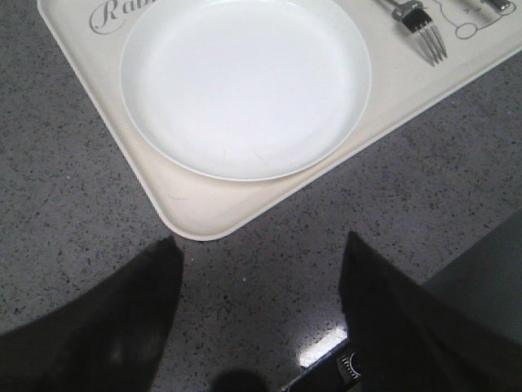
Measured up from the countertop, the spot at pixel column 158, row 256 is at 16.0 centimetres.
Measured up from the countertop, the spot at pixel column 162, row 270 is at 15.7 centimetres.
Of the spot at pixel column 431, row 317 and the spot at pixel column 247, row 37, the spot at pixel column 247, row 37 is lower.
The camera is 26.4 centimetres above the countertop.
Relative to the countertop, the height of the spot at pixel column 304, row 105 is 0.0 centimetres.
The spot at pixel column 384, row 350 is 16.8 centimetres above the countertop.
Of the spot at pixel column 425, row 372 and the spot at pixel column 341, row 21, the spot at pixel column 425, row 372 is higher.
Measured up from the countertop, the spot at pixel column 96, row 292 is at 17.6 centimetres.
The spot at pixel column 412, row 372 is 18.0 centimetres above the countertop.
